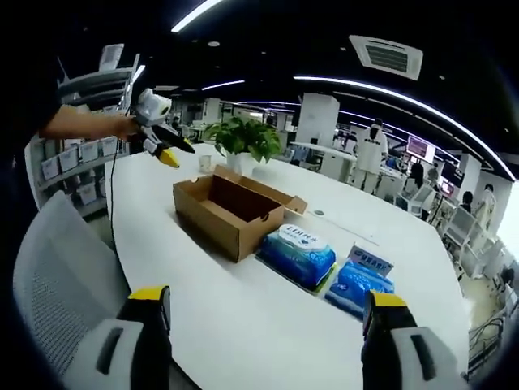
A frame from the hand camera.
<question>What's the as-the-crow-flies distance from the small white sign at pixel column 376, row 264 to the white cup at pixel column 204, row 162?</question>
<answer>Estimated: 85.5 cm.</answer>
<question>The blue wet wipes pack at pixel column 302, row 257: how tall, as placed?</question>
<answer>Its top is 7.0 cm up.</answer>
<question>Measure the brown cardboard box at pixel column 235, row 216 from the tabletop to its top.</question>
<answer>Its top is 9.1 cm up.</answer>
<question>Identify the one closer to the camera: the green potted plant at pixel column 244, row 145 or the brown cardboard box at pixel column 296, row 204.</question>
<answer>Looks like the brown cardboard box.</answer>
